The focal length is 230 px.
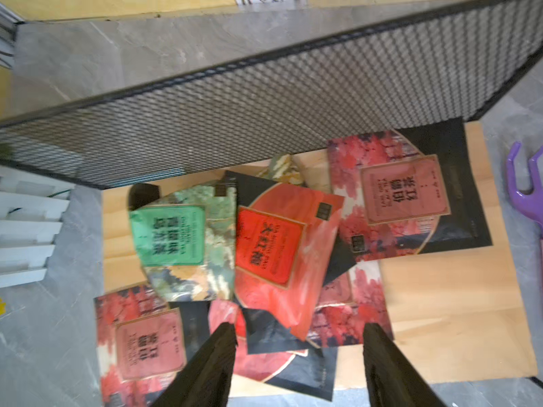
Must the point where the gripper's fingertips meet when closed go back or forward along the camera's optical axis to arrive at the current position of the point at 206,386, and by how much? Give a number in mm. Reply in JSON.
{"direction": "back", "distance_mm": 23}

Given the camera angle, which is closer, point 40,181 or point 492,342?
point 492,342

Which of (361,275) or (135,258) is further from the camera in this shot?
(135,258)

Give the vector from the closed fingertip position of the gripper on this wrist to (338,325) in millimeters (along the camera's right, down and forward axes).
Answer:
(33, 22, 48)

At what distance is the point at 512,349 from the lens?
0.123 meters

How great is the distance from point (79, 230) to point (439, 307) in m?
0.504

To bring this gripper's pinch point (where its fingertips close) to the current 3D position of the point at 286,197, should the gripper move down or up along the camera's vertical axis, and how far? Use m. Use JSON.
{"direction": "up", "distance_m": 0.055}

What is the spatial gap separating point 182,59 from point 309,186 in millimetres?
372

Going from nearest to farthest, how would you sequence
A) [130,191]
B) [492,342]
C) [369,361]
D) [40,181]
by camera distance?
[369,361] < [492,342] < [130,191] < [40,181]

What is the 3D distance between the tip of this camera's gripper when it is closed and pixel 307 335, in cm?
6.0

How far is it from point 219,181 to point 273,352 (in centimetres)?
11.3

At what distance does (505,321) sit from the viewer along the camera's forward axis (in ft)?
0.411

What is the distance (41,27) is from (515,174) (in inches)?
32.28

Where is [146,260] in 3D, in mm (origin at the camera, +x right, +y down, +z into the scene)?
(-80, 35, 157)

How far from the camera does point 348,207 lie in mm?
153

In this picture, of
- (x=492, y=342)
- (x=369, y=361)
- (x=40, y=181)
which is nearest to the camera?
(x=369, y=361)

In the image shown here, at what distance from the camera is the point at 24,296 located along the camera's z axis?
41.8 cm

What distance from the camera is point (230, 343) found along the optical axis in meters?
0.086

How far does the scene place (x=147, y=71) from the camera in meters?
0.420

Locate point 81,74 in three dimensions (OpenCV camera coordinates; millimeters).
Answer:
(-334, -214, 448)

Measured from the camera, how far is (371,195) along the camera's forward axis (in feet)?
0.492

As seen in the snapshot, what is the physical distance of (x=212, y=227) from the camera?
15.6 centimetres

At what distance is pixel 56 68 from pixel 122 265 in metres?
0.473

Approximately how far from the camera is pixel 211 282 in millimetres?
155

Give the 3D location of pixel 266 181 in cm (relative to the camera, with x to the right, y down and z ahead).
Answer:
(-0.2, -1.4, 16.0)

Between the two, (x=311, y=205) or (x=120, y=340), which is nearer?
(x=311, y=205)

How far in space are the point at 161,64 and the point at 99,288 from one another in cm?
35.8
